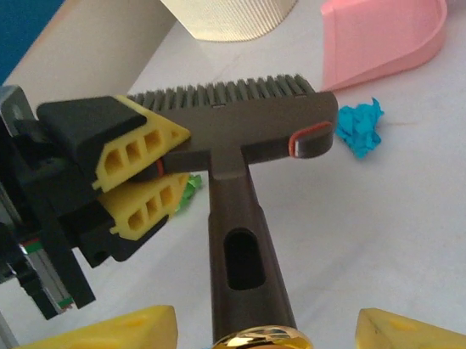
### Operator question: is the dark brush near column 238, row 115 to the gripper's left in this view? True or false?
true

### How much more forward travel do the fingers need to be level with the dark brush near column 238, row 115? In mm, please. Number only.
122

